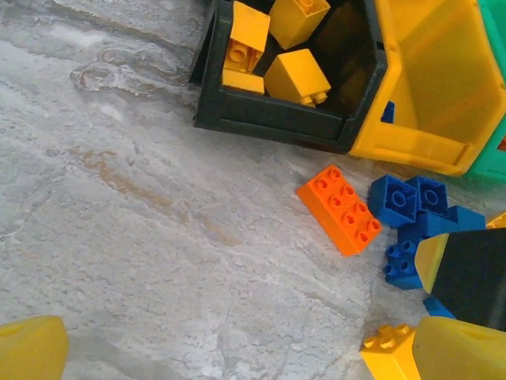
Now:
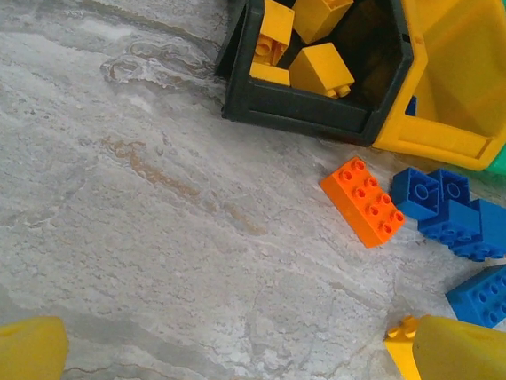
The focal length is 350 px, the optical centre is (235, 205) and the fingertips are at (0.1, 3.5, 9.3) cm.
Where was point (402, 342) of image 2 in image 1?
[377, 352]
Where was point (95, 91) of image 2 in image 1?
[64, 99]
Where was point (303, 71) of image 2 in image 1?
[278, 78]
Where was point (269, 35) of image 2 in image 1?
[243, 42]
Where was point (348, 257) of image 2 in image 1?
[324, 266]
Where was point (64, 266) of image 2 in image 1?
[28, 282]
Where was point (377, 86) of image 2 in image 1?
[353, 93]
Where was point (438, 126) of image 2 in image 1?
[414, 133]
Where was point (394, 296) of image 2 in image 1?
[371, 304]
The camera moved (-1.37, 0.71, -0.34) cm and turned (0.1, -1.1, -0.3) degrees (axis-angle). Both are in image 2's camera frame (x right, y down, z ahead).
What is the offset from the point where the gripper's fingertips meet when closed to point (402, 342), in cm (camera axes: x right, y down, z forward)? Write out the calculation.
Same point in image 1: (377, 352)
Lens distortion: small
With the camera's turn undone = (377, 352) rotated by (-0.1, 1.1, 0.3) degrees = (384, 355)
Shift in x = 384 - 402 = -18 px
Pixels from centre = 384 - 235 = 149 px
Depth = (focal length · move right - pixels from centre · move ahead) / shift = (350 · (-1.37) - 149 · (-0.34)) / (-18) = (-479.5 - (-50.66)) / (-18) = -428.84 / (-18) = 23.8 cm
Right of the camera ≈ 11.5 cm
Down from the camera ≈ 9.5 cm
From the fingertips = (right, down, depth) - fingertips = (11.5, 9.5, 23.8) - (0.1, 3.5, 9.3) = (11.4, 6.0, 14.5) cm
Between the fingers? no
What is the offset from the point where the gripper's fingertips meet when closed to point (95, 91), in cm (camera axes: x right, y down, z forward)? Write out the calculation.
Same point in image 1: (64, 99)
Lens distortion: small
With the camera's turn undone = (64, 99) rotated by (-0.1, 1.1, 0.3) degrees = (73, 100)
Shift in x = 73 - 95 = -22 px
Pixels from centre = 73 - 235 = -162 px
Depth = (focal length · move right - pixels from centre · move ahead) / shift = (350 · (-1.37) - (-162) · (-0.34)) / (-22) = (-479.5 - 55.08) / (-22) = -534.58 / (-22) = 24.3 cm
Right of the camera = (x - centre x) · depth / focal length = (95 - 235) · 24.3 / 350 = -9.7 cm
Down from the camera = (y - centre y) · depth / focal length = (91 - 205) · 24.3 / 350 = -7.9 cm
From the fingertips = (right, down, depth) - fingertips = (-9.7, -7.9, 24.3) - (0.1, 3.5, 9.3) = (-9.8, -11.4, 15.0) cm
Between the fingers? no
